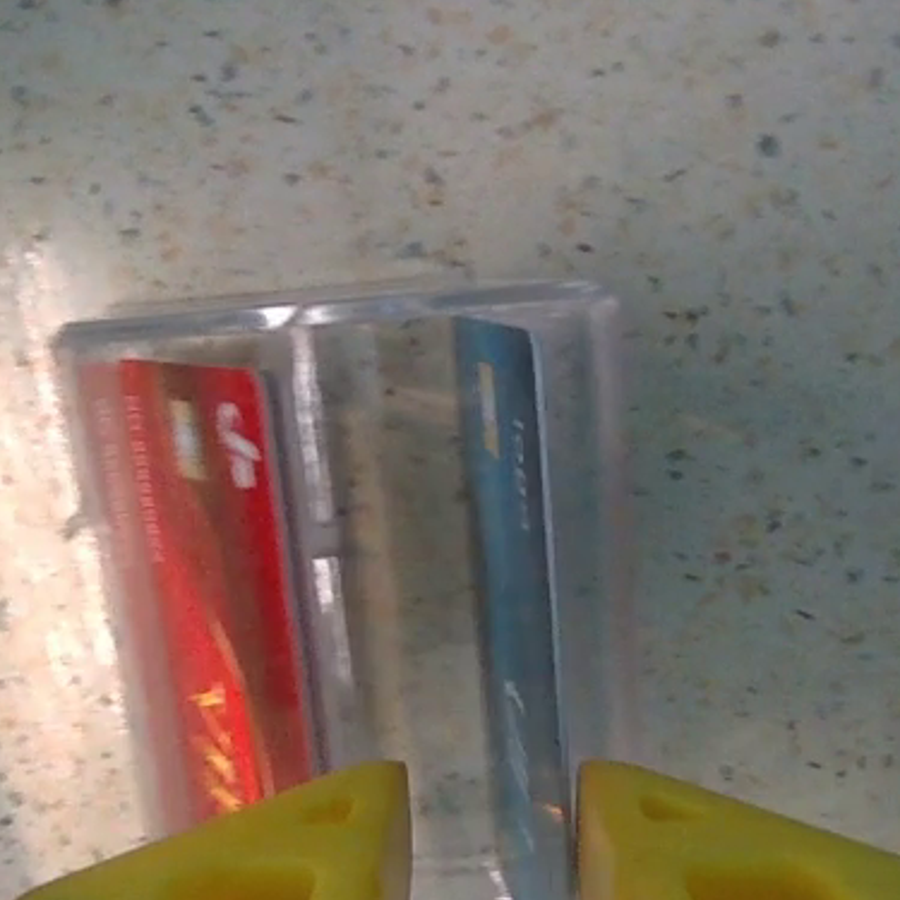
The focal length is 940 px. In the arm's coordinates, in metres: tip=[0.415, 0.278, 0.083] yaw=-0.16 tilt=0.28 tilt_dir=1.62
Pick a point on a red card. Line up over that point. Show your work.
Red card: at (212, 594)
Going straight down, the gripper lands at: (511, 613)
Offset right in the image ≈ -0.040 m
Offset up in the image ≈ 0.010 m
Image right, in the arm's axes = (cos(yaw), sin(yaw)) = (cos(-0.16), sin(-0.16)) = (0.987, -0.159)
Image up, in the arm's axes = (-sin(yaw), cos(yaw)) = (0.159, 0.987)
Move = offset right × image right + offset up × image up = -0.040 × (0.987, -0.159) + 0.010 × (0.159, 0.987) = (-0.038, 0.016) m
Goal = tip + move = (0.415, 0.278) + (-0.038, 0.016) = (0.377, 0.294) m
Length of the move = √((-0.038)² + 0.016²) = 0.041 m
Lined up before the move (within 0.02 m)? 0.041 ≥ 0.02, so no
